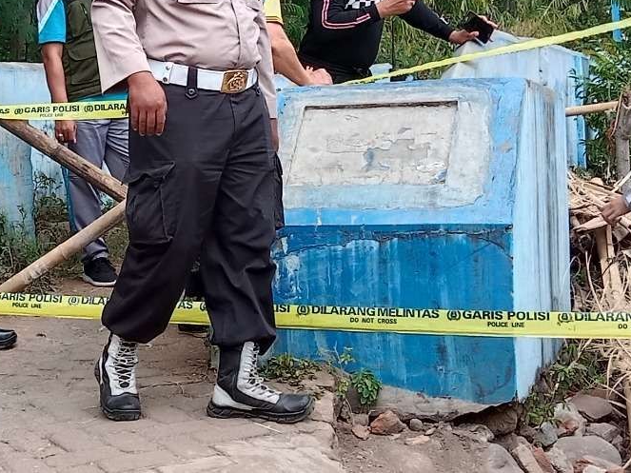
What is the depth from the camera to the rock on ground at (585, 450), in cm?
414.8
